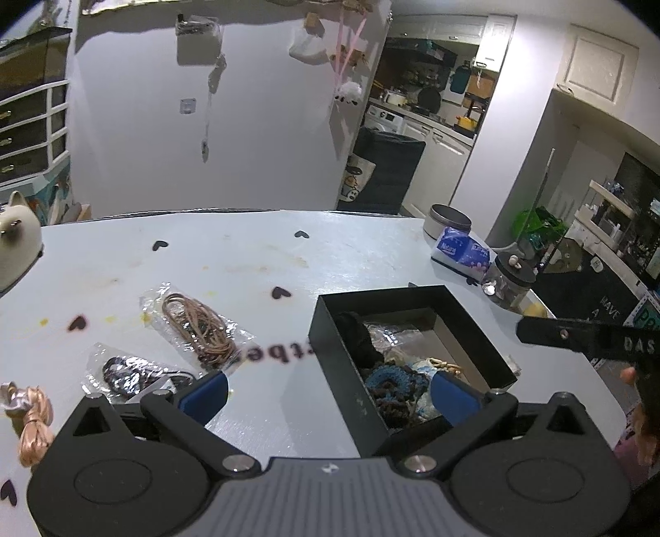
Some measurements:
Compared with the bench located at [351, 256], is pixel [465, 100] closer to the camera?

No.

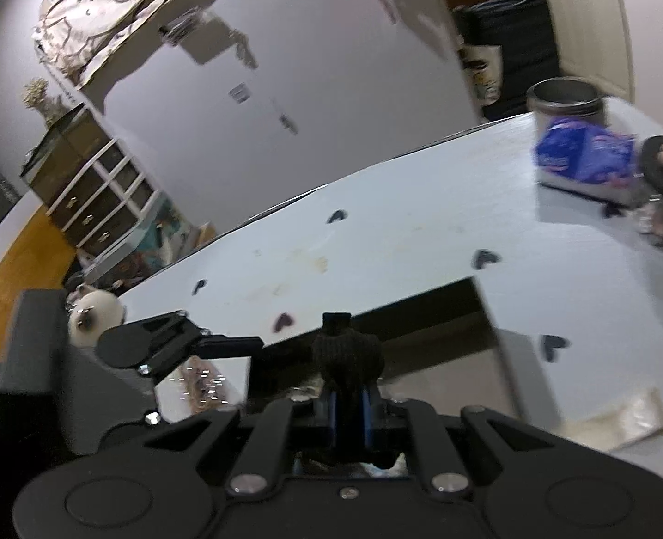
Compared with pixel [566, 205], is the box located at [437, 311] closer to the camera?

Yes.

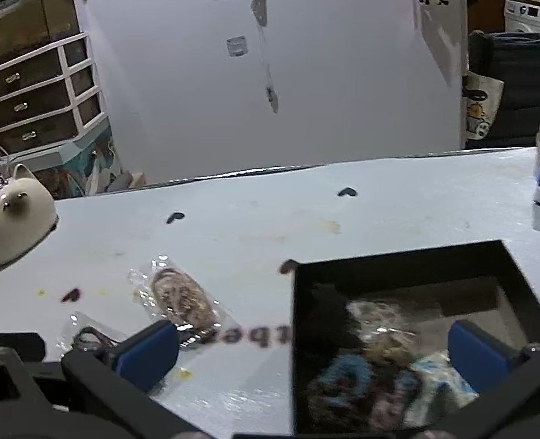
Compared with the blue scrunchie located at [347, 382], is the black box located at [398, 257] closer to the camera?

No.

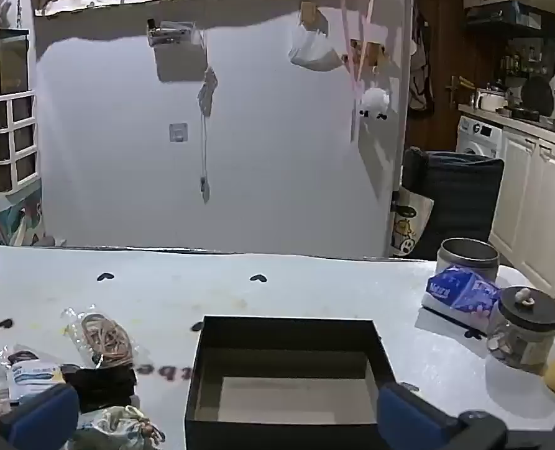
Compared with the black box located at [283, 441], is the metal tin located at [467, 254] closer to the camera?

No.

